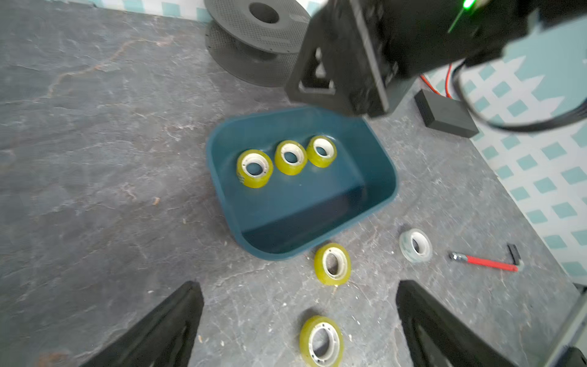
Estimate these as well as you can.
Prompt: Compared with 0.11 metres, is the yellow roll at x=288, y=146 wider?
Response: no

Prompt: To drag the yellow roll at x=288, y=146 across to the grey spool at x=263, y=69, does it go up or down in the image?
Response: up

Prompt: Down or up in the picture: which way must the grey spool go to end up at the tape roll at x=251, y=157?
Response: down

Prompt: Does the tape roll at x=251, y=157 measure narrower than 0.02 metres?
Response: no

